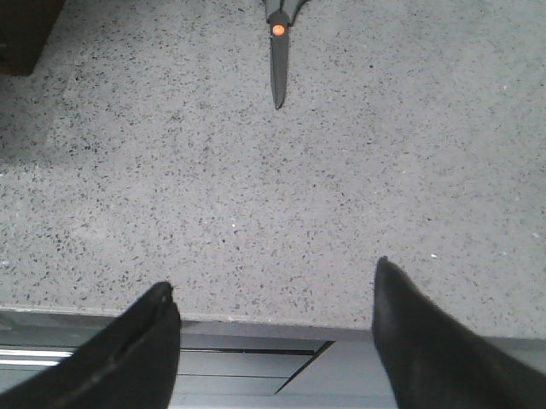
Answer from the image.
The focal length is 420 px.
Q: the point at 539,132 vs the point at 251,281, which is further away
Reply in plain English.
A: Comparing how far the point at 539,132 and the point at 251,281 are from the camera, the farther is the point at 539,132.
Q: the point at 199,50 vs the point at 257,258, which is further away
Reply in plain English.
A: Comparing how far the point at 199,50 and the point at 257,258 are from the camera, the farther is the point at 199,50.
Q: the point at 14,66 vs the point at 356,290, which is further away
Reply in plain English.
A: Comparing how far the point at 14,66 and the point at 356,290 are from the camera, the farther is the point at 14,66.
Q: does the point at 31,112 exceed 18 cm in distance from the camera
(Y/N)
A: Y
Q: What is the true 3D distance from the point at 257,258 to the point at 14,66? Reply in plain English.
A: The actual distance between the point at 257,258 and the point at 14,66 is close to 22.4 cm.
